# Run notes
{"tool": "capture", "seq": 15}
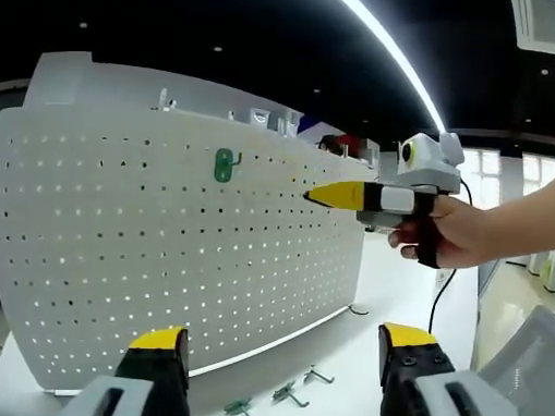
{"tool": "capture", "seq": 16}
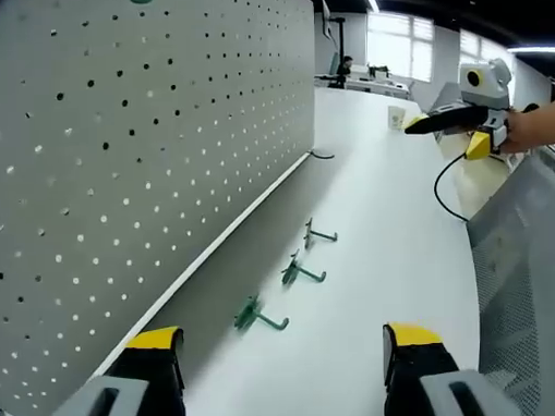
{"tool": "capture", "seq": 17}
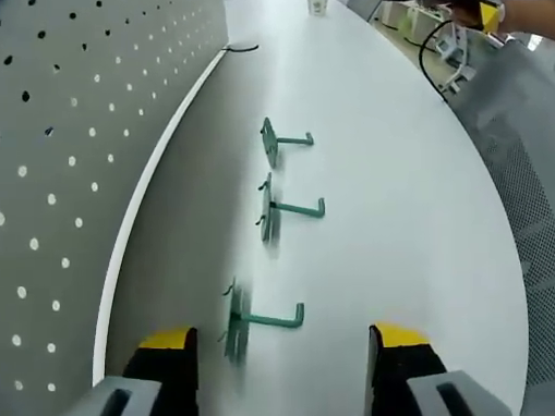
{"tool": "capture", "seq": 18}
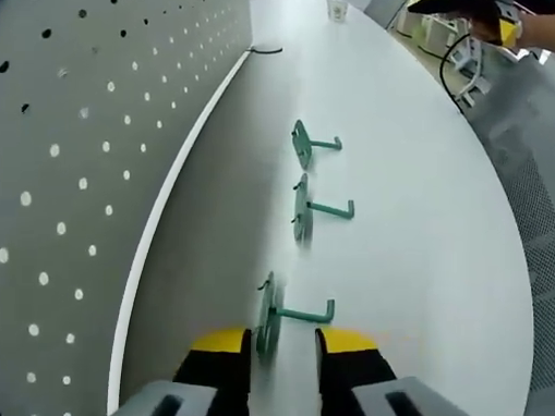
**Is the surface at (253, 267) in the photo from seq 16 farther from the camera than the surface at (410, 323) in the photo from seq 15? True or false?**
false

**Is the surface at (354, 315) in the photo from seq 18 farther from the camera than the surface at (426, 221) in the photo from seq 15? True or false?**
false

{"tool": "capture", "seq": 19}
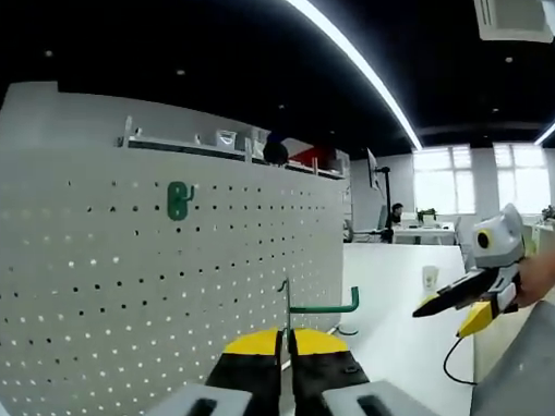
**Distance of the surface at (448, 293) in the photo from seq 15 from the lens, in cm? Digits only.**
60.0

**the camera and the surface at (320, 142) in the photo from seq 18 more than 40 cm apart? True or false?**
false

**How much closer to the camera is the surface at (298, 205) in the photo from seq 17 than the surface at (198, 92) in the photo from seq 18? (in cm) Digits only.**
4.2

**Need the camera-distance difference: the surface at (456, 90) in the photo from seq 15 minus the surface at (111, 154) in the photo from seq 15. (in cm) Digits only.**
218.3

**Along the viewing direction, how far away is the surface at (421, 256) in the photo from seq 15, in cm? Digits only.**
24.3

